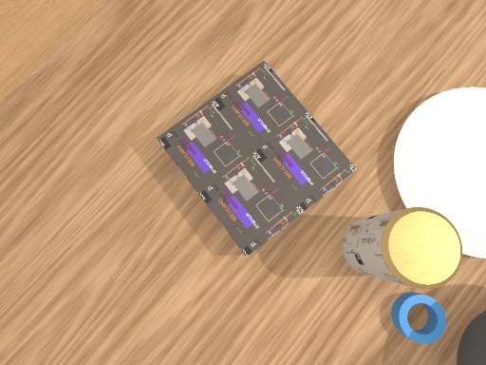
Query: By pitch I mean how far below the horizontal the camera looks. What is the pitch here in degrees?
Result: 80°.
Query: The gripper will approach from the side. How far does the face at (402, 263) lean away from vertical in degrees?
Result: 90°.
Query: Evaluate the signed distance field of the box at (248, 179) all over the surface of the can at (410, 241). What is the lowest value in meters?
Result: 0.046 m.
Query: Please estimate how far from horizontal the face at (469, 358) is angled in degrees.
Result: 73°.
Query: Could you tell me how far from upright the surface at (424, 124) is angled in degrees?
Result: 66°.
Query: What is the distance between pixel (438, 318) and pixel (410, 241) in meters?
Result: 0.149 m.
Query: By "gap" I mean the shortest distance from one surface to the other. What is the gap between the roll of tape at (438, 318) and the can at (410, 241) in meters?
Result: 0.030 m.
